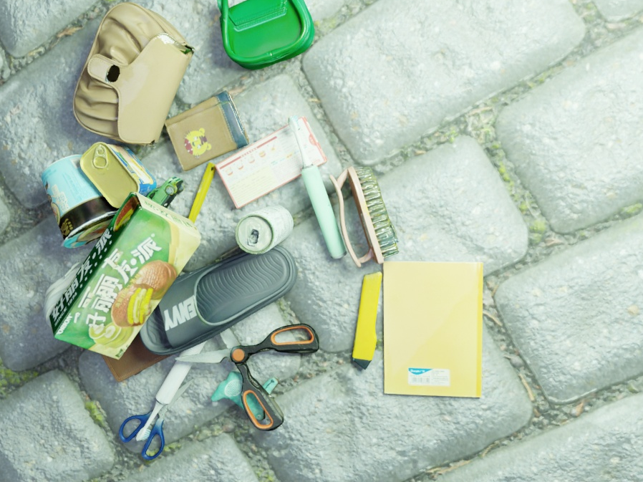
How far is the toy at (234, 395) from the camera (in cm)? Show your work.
Edge pixels: (211, 396), (264, 416)
Real size across the view: about 9.1 cm
Size in pixels = sqrt((264 - 211)^2 + (416 - 396)^2) = 57 px
Focal length: about 660 px
Depth = focal length * real size / size in pixels = 660 * 9.1 / 57 = 105.4 cm
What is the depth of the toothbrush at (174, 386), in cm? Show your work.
Edge pixels: (194, 346), (140, 441)
Real size across the view: about 17.7 cm
Size in pixels = sqrt((194 - 140)^2 + (441 - 346)^2) = 109 px
Depth = focal length * real size / size in pixels = 660 * 17.7 / 109 = 107.2 cm
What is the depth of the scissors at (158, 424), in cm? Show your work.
Edge pixels: (119, 427), (192, 382)
Real size across the view: about 14.3 cm
Size in pixels = sqrt((192 - 119)^2 + (427 - 382)^2) = 86 px
Depth = focal length * real size / size in pixels = 660 * 14.3 / 86 = 109.7 cm
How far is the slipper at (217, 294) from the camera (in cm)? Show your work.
Edge pixels: (140, 338), (289, 254)
Real size across the view: about 25.9 cm
Size in pixels = sqrt((289 - 140)^2 + (338 - 254)^2) = 171 px
Depth = focal length * real size / size in pixels = 660 * 25.9 / 171 = 100.0 cm
